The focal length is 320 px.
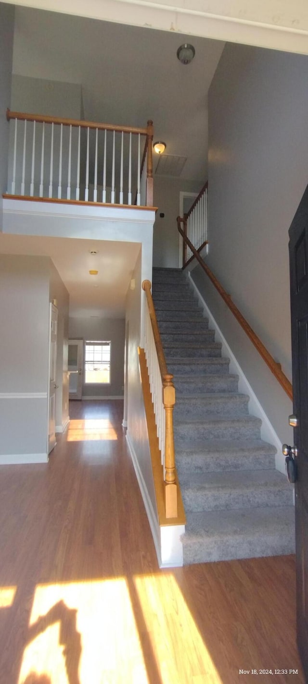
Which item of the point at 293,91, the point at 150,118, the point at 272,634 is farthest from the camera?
the point at 150,118

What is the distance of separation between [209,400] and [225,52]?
4.44 metres

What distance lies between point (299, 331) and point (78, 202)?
291 centimetres

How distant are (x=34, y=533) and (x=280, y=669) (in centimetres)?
178

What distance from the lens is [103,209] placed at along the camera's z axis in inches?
136

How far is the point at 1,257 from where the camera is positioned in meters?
4.18

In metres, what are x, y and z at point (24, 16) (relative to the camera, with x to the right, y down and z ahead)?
(-1.56, -3.95, 3.91)

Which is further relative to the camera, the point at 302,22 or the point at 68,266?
the point at 68,266

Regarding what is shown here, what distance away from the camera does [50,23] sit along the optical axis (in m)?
4.03

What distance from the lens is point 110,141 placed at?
587cm

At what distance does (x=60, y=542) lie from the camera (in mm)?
2314

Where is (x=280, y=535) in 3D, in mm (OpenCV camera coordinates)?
(837, 1282, 2135)

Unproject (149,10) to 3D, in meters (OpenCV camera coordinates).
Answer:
(-0.01, -0.87, 0.85)

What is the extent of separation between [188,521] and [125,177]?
714 cm

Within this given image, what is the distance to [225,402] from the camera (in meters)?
3.18

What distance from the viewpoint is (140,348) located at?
3.59 meters

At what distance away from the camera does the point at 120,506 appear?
9.45 feet

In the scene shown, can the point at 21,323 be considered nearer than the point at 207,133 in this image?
Yes

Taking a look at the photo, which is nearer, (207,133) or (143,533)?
(143,533)

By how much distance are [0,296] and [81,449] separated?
2.43 meters

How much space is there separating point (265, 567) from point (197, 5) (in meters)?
2.64

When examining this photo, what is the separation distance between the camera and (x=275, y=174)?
2814mm

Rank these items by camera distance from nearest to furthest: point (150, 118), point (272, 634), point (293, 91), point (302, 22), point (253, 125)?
1. point (302, 22)
2. point (272, 634)
3. point (293, 91)
4. point (253, 125)
5. point (150, 118)
